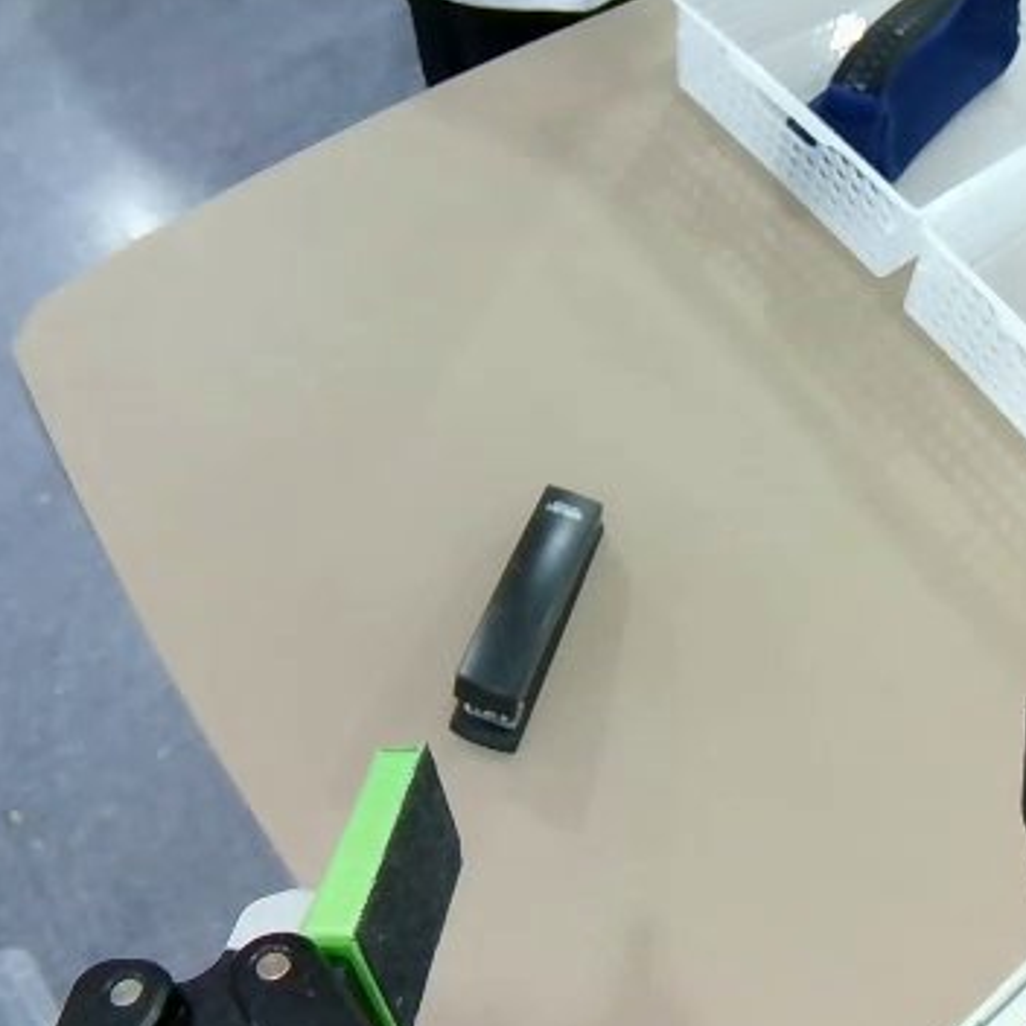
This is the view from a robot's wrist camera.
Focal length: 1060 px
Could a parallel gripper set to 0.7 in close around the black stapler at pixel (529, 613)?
No
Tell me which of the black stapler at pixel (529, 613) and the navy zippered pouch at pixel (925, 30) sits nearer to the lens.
Should be the black stapler.
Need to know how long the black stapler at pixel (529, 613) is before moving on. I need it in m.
around 0.122 m
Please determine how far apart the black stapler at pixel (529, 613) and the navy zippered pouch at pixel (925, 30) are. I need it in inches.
Straight line: 15.9 in.
